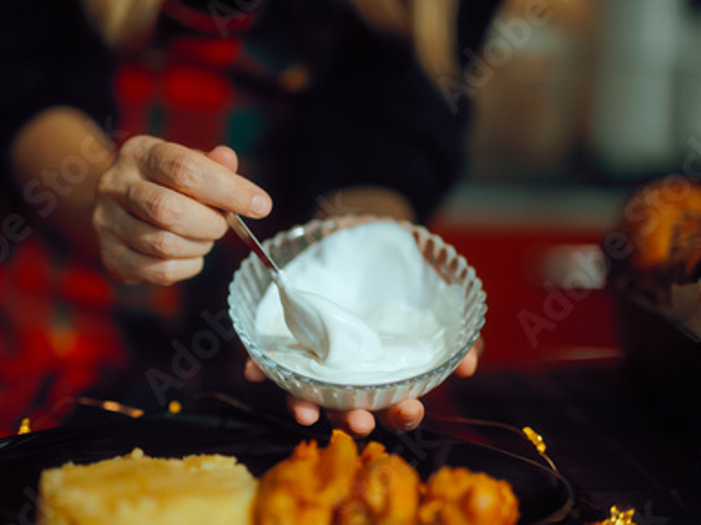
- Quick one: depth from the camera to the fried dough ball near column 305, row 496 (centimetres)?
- That's 47.3 centimetres.
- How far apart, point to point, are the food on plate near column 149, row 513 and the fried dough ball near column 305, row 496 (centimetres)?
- Roughly 6.3 centimetres.
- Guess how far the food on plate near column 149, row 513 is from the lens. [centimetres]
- Roughly 46.1 centimetres.
